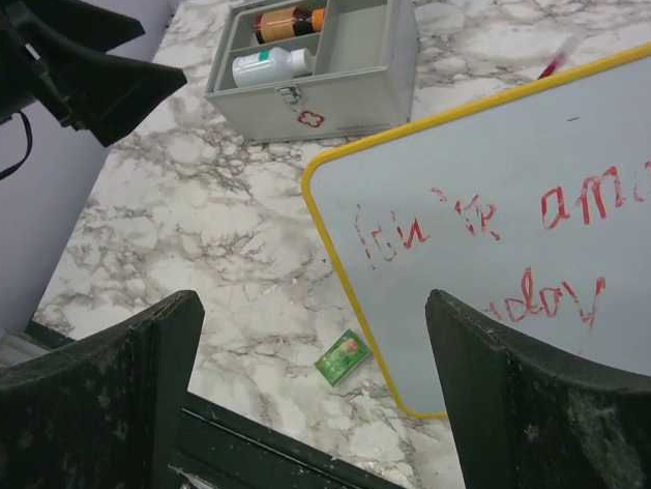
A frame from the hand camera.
- What's the distance from my viewpoint to point x=624, y=216? (Unit: centimetres) Reply in plain English.
- 25.9 cm or so.
- Could you estimate how far point x=341, y=236 is from the camera? (Unit: centimetres) Reply in plain English.
- It's about 30.2 cm away.
- the depth at point x=341, y=328? (Unit: centimetres) Reply in plain English.
- Around 48.1 cm.
- How much farther from the viewer is point x=43, y=350 than point x=529, y=458? (Unit: centimetres) Reply in plain English.
- Estimated 59.5 cm.
- Check if point x=339, y=396 is closer to camera than point x=163, y=423.
- no
- Point x=529, y=458 and point x=163, y=423: distance? (Unit: centimetres) Reply in plain English.
- roughly 9.4 cm
